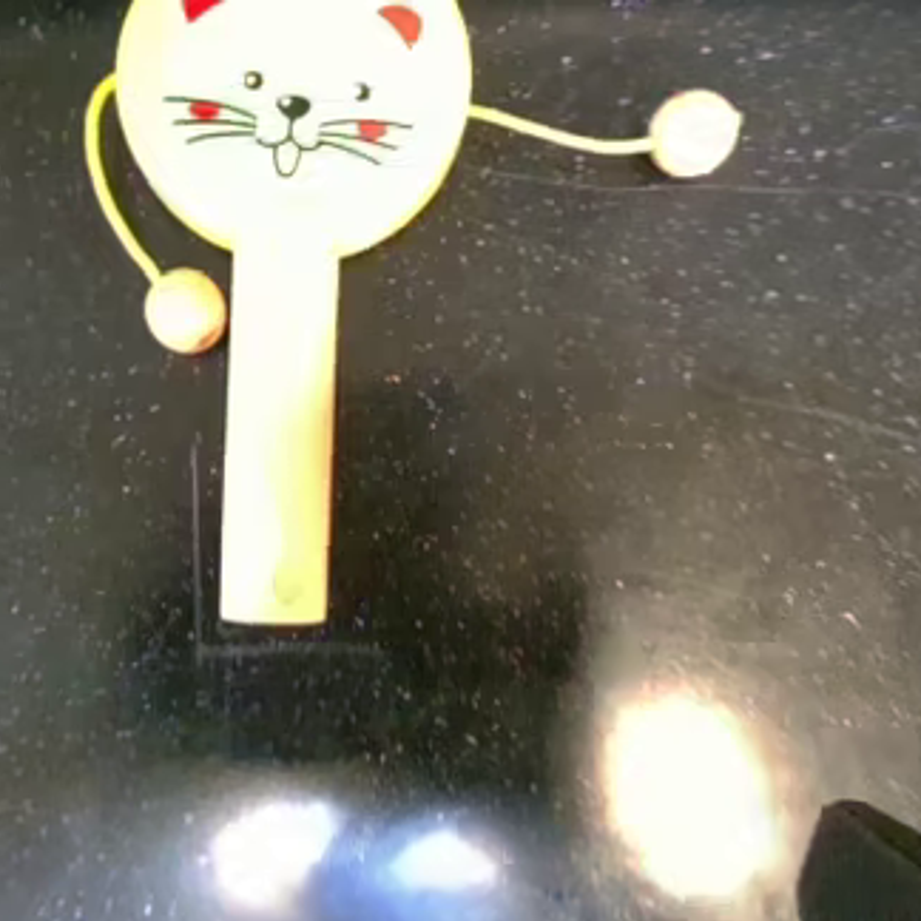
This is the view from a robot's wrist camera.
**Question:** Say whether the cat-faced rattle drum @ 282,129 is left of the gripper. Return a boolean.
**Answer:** true

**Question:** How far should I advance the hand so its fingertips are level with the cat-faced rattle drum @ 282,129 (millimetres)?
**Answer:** 59 millimetres

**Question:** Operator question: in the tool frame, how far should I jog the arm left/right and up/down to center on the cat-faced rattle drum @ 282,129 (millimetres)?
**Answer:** 12 millimetres to the left; 61 millimetres up

